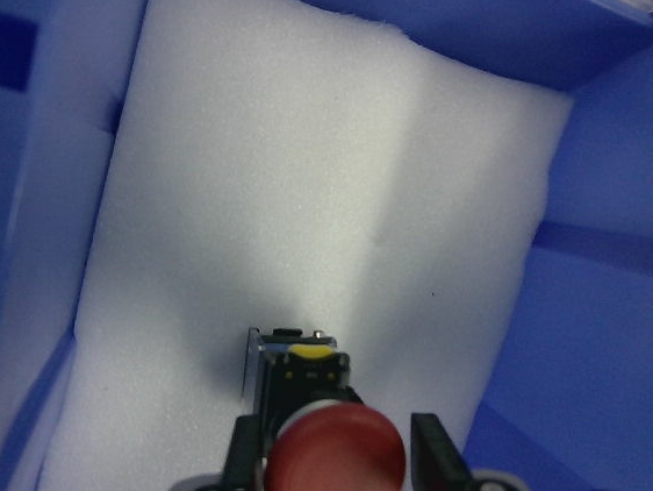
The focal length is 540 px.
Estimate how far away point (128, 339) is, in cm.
19.6
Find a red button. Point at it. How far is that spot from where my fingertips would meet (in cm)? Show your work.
Where the fingertips would meet: pixel (336, 445), depth ≈ 16.0 cm
Red button: pixel (336, 464), depth ≈ 13.5 cm
Forward = object depth − fingertip depth = 13.5 − 16.0 = -2.5 cm
Right of the fingertips ≈ -0.2 cm
Down from the fingertips ≈ -0.4 cm
Distance = √(forward² + right² + down²) = √((-2.5)² + (-0.2)² + (-0.4)²) = 2.5 cm
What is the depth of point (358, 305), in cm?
21.6
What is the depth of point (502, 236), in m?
0.23
